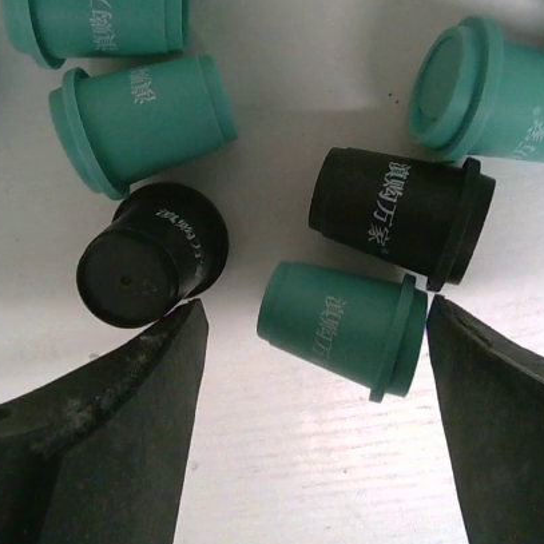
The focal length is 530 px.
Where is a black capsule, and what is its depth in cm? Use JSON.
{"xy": [151, 255], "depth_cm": 12.4}
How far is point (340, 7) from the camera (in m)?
0.147
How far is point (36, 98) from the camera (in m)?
0.159
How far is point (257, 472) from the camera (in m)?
0.180
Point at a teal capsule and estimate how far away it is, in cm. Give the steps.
Pixel: (340, 329)
Endpoints: (259, 322), (422, 342)
Size in pixels = √((422 − 259)² + (342 − 322)²) = 164 px
Actual size ≈ 4.4 cm
Distance = focal length × actual size / size in pixels = 530 × 4.4 / 164 = 14.2 cm
